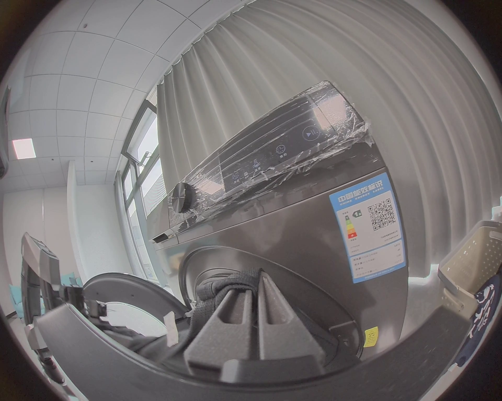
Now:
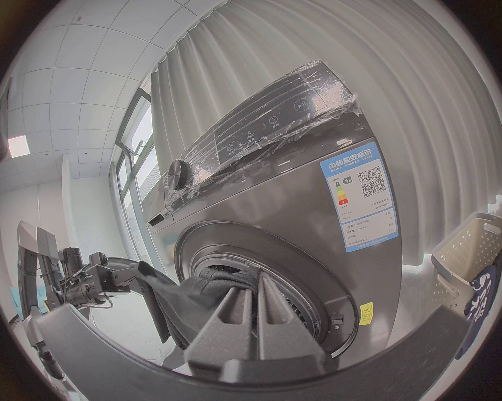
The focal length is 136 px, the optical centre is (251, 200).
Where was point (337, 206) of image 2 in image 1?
[345, 239]
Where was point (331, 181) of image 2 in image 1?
[340, 215]
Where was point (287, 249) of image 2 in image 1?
[294, 279]
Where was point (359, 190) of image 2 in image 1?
[368, 223]
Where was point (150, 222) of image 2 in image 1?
[155, 239]
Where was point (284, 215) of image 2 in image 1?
[291, 247]
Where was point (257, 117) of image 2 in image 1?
[264, 144]
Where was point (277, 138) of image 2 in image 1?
[285, 169]
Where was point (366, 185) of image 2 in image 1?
[375, 218]
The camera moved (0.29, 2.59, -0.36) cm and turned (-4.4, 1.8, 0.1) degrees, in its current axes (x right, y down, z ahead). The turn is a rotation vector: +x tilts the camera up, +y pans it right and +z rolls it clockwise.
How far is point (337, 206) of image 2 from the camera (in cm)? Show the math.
Match in image 1: (345, 239)
Lens distortion: too large to triangulate
Estimated depth ≈ 13.5 cm
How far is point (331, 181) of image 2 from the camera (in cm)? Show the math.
Match in image 1: (340, 215)
Lens distortion: too large to triangulate
Estimated depth ≈ 13.4 cm
